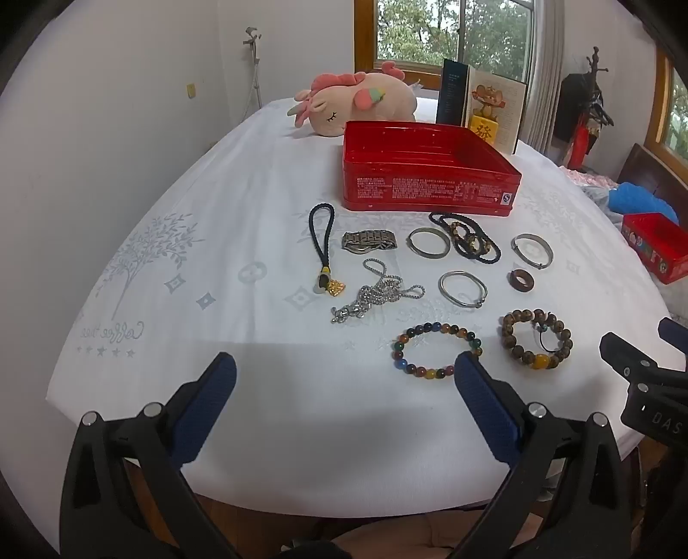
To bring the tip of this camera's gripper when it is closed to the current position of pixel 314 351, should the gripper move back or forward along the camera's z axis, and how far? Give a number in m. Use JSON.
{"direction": "forward", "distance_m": 0.075}

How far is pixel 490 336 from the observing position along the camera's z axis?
203 mm

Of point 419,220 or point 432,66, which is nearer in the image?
point 419,220

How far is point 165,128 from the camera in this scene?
37.64 inches

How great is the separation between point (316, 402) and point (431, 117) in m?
0.90

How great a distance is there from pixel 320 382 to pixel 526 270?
254mm

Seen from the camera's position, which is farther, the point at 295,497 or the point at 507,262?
the point at 507,262

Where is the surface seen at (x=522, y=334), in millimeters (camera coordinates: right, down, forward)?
(163, 48, 200)

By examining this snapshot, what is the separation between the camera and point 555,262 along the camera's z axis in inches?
10.23

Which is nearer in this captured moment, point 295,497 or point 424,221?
point 295,497

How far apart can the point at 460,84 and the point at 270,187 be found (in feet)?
1.55

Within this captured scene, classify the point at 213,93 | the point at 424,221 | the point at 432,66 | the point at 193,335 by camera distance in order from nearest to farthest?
the point at 193,335 → the point at 424,221 → the point at 213,93 → the point at 432,66

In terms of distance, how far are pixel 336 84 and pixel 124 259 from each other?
0.55m

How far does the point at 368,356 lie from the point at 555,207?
437mm

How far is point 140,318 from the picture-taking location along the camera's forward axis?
0.758ft

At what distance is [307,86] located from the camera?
1.52 metres

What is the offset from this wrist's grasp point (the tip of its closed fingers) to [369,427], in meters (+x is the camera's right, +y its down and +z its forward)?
(0.017, 0.065, 0.032)

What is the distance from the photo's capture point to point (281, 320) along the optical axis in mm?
227

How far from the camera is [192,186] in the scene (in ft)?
1.45

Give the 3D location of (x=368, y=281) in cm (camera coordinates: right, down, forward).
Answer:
(2.2, -0.2, 25.3)

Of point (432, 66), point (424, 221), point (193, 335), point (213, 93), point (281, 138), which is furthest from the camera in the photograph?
point (432, 66)

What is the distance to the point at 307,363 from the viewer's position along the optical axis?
7.81 inches

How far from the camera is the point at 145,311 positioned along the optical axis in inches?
9.40

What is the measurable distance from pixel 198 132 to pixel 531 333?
5.950 feet

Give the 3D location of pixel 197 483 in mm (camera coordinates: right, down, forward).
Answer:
(-109, 148, 129)

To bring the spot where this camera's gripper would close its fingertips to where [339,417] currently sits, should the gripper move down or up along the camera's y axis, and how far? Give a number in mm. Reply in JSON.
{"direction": "down", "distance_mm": 60}

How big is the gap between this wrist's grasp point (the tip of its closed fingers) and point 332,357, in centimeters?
7.5
